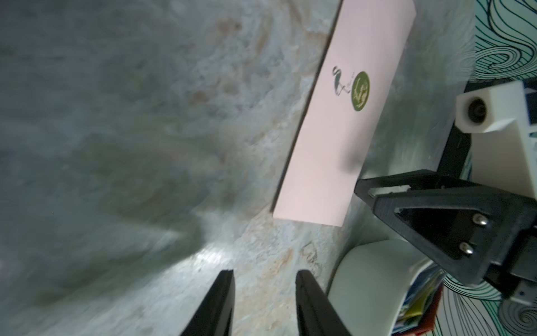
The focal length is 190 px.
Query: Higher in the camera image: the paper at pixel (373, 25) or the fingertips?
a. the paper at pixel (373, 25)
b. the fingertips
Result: a
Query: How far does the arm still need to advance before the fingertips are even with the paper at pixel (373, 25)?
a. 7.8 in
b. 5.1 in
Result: b
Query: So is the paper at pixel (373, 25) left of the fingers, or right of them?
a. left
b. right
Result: b
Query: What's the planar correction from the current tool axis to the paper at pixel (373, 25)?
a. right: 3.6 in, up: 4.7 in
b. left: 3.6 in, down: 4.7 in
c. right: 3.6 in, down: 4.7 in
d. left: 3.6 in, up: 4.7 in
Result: a
